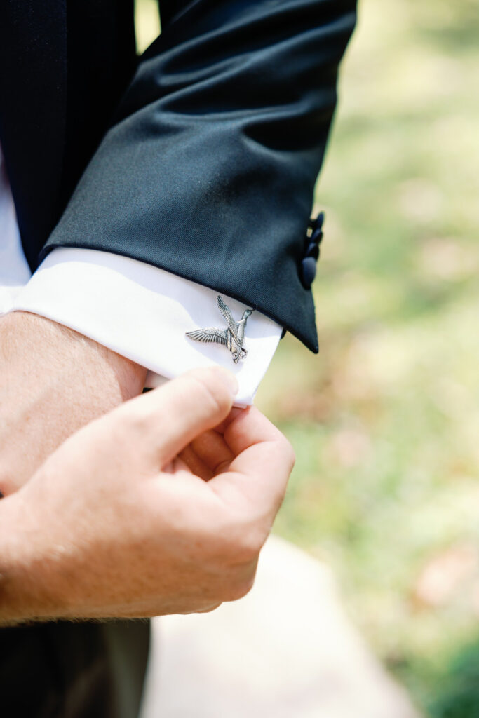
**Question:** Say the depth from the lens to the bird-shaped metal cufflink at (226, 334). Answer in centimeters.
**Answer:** ~37.0 cm

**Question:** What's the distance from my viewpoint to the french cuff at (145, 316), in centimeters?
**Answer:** ~36.3 cm

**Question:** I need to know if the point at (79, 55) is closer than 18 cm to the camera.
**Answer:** Nope

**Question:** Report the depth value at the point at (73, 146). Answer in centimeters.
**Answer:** ~40.8 cm

